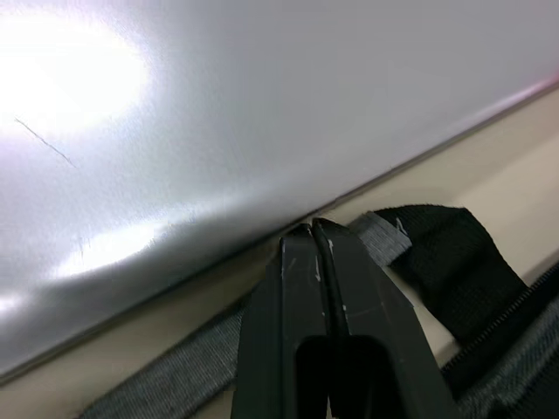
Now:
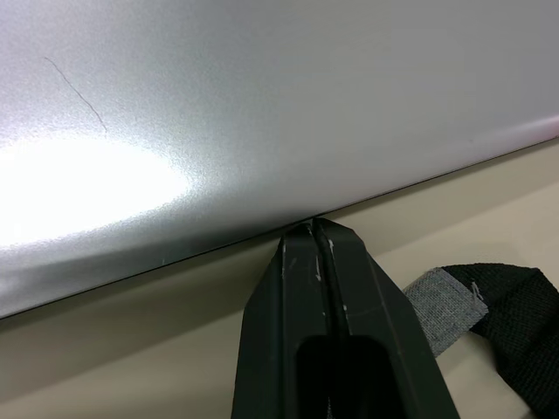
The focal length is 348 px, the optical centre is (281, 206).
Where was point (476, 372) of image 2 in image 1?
hidden
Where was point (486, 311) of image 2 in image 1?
[410, 244]
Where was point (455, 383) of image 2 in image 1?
hidden
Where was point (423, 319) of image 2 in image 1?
hidden
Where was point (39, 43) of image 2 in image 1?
out of view
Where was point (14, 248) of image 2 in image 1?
out of view
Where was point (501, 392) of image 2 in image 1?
[427, 322]
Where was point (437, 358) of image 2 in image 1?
hidden
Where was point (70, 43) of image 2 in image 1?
out of view
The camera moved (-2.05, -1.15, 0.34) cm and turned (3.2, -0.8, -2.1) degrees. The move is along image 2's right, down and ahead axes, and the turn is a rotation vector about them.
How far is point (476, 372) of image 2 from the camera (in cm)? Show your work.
Same point in image 1: hidden, so can't triangulate
Estimated depth: about 10.7 cm
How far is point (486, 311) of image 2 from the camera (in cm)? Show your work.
Same point in image 1: (410, 244)
Lens distortion: small
Without the rotation = (410, 244) rotated by (-3.2, 0.8, 2.1) degrees = (415, 269)
Shift in x = 415 - 486 = -71 px
Pixels from centre = 415 - 281 = 134 px
Depth = (focal length * move right - pixels from centre * move ahead) / shift = (348 * (-2.05) - 134 * 0.34) / (-71) = (-713.4 - 45.56) / (-71) = -758.96 / (-71) = 10.7 cm
